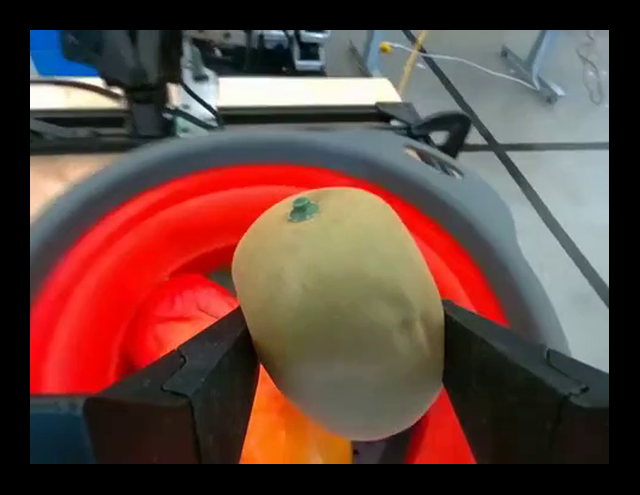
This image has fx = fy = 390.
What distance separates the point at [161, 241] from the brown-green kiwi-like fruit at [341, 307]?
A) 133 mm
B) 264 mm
A)
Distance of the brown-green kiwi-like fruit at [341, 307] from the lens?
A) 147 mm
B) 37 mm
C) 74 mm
C)
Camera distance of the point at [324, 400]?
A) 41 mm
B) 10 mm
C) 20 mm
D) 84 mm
D)
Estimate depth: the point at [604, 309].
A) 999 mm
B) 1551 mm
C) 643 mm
B)
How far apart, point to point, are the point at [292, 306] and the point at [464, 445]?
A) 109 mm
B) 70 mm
A)
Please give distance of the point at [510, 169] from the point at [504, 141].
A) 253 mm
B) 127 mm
A)
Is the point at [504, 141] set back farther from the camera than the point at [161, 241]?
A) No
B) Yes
B)
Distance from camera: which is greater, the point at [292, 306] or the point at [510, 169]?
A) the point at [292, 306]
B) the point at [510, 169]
B)
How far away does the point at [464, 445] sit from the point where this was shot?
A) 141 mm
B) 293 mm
A)
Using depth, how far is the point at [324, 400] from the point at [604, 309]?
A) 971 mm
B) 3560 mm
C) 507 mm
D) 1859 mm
D)
